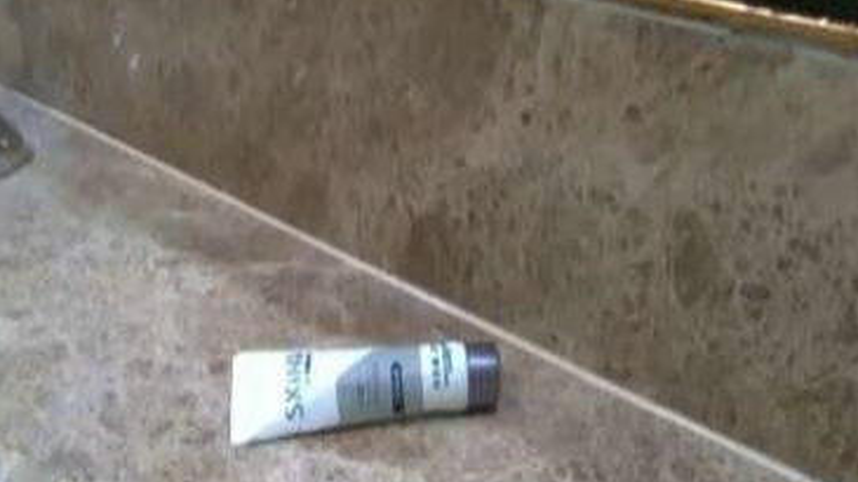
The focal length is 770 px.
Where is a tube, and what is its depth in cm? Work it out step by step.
Position in the image: (287, 389)
Opposite edges: (230, 400), (498, 363)
Apparent size = √((498 − 230)² + (400 − 363)²) = 271 px
Real size ≈ 11.5 cm
Distance = focal length × real size ÷ apparent size = 770 × 11.5 ÷ 271 = 32.7 cm
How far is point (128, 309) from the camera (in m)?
0.396
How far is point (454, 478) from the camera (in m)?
0.307
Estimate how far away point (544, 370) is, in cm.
34.8
